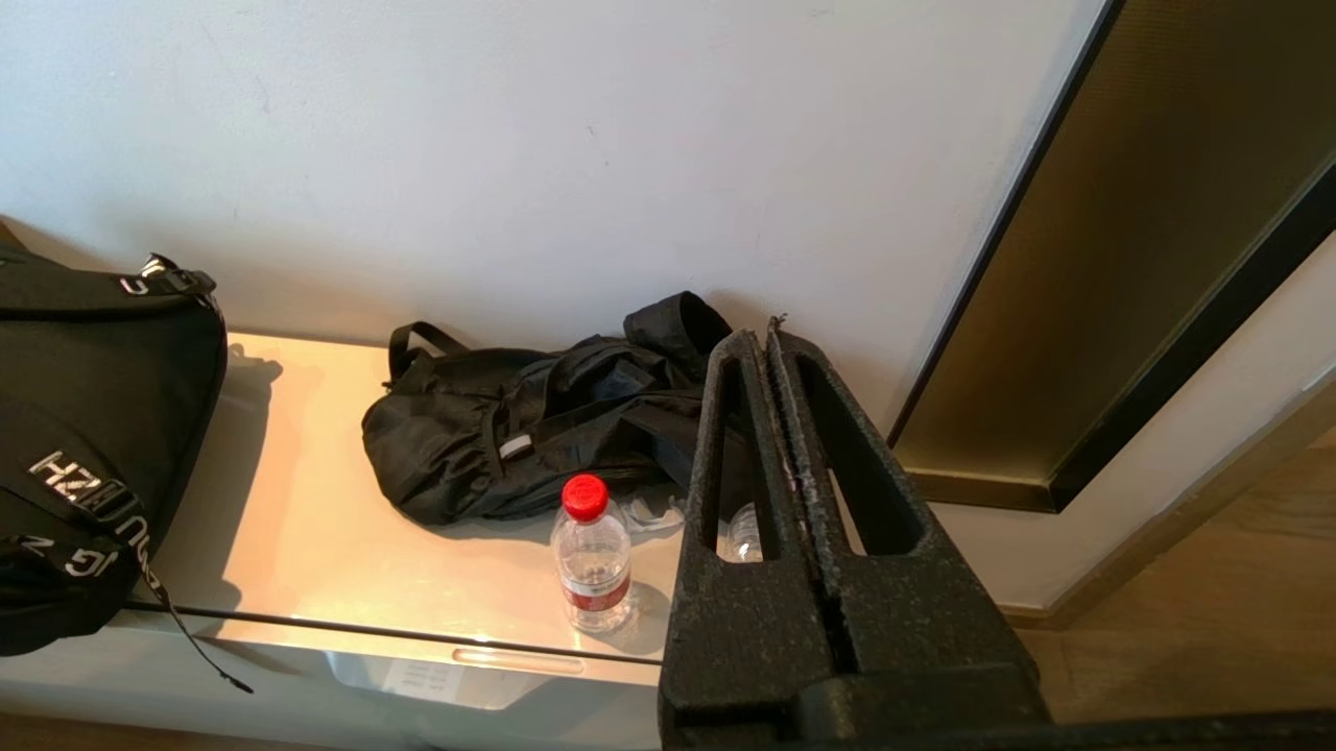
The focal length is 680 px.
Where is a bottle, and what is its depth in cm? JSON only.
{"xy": [591, 540], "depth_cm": 53.6}
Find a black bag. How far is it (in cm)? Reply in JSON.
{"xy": [498, 420], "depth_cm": 74.3}
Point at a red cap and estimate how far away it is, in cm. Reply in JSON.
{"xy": [587, 491], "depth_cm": 51.2}
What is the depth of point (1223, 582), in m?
1.804
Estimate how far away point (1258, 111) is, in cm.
59.3
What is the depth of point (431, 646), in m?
0.659
